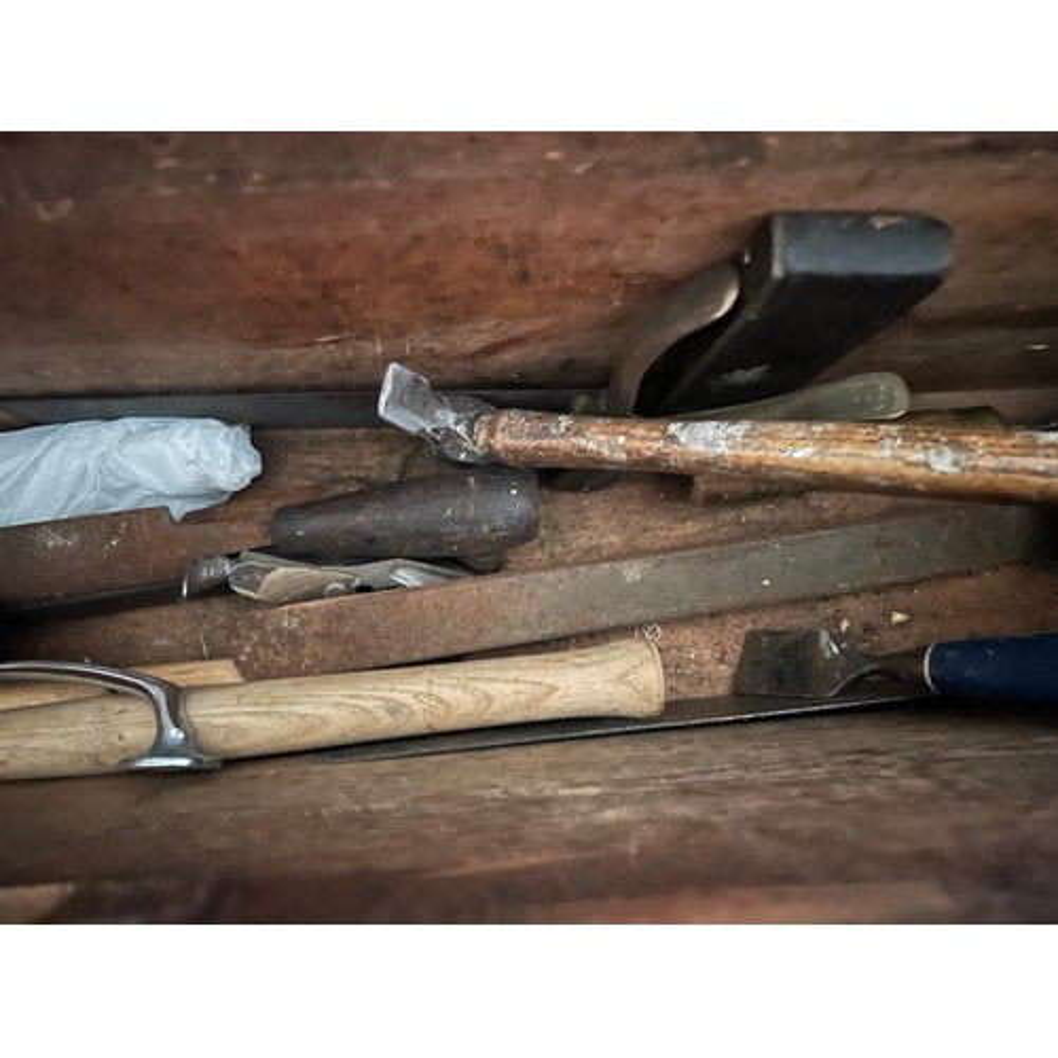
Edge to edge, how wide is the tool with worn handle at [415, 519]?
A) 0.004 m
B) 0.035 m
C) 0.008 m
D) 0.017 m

B)

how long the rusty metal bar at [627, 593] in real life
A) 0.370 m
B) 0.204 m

A)

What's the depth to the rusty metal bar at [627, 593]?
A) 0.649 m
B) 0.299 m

A)

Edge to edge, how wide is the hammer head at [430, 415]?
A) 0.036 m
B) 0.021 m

B)

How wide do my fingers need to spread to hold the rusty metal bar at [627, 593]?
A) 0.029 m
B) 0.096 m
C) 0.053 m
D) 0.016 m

A)

